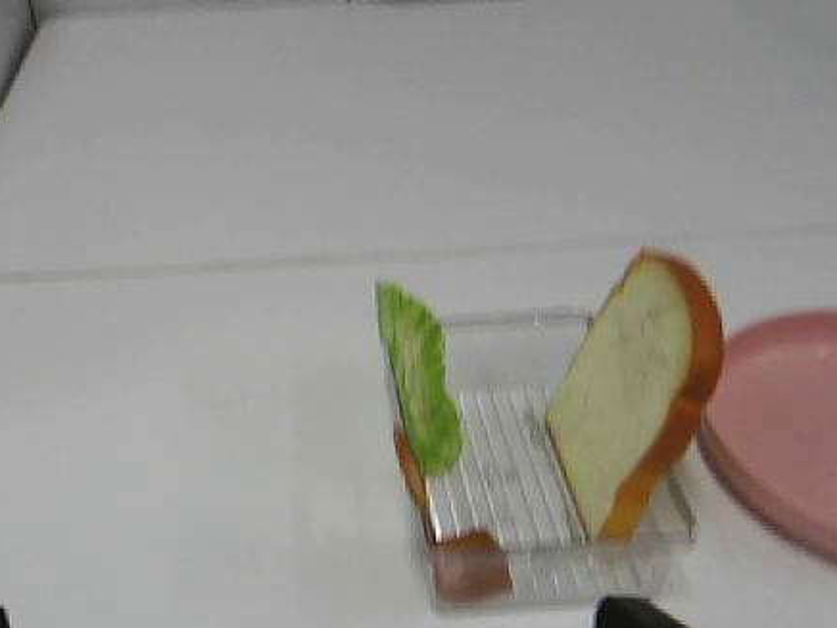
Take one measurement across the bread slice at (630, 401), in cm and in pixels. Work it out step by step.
True size ~ 14.0 cm
Opposite edges: (576, 503), (700, 275)
Size in the image = sqrt((700 - 576)**2 + (503 - 275)**2) = 260 px
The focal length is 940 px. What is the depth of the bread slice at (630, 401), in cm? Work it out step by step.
Distance from the camera = focal length * true size / size in the image = 940 * 14.0 / 260 = 50.6 cm
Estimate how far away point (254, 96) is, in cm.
99.8
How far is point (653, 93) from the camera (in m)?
0.963
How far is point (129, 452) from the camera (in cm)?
58.7
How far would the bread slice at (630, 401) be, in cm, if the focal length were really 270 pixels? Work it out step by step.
Distance from the camera = focal length * true size / size in the image = 270 * 14.0 / 260 = 14.5 cm
